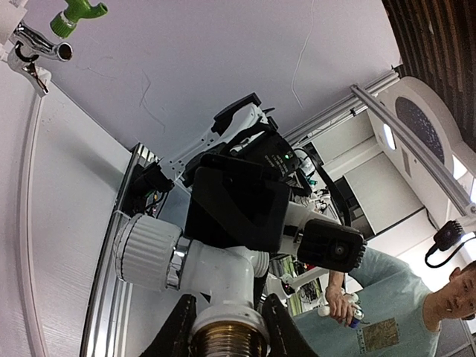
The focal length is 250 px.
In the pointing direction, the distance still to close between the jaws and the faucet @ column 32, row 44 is 13.8 centimeters.
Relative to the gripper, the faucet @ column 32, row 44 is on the left.
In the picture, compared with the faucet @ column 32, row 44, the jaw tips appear lower.
